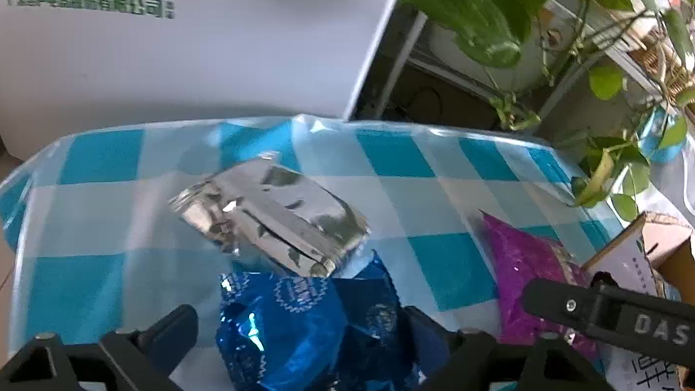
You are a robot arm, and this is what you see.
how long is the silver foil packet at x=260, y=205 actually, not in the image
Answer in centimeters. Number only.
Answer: 8.1
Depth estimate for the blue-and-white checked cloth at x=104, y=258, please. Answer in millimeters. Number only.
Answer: 172
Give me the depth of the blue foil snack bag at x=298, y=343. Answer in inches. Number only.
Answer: 3.8
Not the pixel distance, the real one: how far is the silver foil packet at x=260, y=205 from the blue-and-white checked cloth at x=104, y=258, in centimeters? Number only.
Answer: 8.7
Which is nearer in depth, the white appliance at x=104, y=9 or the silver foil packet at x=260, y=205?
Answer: silver foil packet
